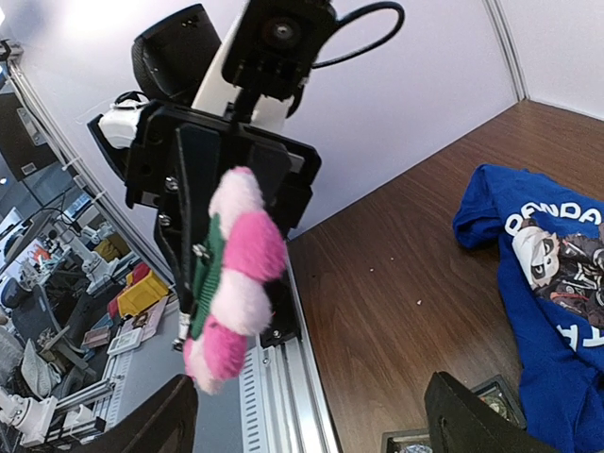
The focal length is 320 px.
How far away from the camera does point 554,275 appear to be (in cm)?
28.9

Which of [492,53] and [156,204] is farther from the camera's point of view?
[492,53]

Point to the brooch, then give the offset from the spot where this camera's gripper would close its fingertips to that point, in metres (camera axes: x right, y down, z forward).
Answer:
(236, 284), offset (-0.018, -0.040, -0.019)

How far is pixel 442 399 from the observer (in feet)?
0.26

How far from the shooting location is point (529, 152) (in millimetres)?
497

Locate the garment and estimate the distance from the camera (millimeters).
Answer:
[551,284], 280 millimeters

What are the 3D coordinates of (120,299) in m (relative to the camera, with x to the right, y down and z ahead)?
(-0.512, 0.207, 0.761)

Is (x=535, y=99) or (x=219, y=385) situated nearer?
(x=219, y=385)

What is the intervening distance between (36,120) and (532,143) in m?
1.04

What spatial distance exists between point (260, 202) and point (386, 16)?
2.127 feet

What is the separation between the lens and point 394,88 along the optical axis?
61.5 centimetres

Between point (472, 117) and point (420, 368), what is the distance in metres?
0.60

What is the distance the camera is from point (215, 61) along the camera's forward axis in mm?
142

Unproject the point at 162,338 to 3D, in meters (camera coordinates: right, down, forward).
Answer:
(-0.328, 0.260, 0.647)

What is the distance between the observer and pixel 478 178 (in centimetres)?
44.0

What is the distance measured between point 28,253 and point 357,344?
13.595 ft

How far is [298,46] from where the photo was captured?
115 millimetres

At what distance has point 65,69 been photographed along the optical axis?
0.48 m

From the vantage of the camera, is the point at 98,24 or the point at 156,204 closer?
the point at 156,204
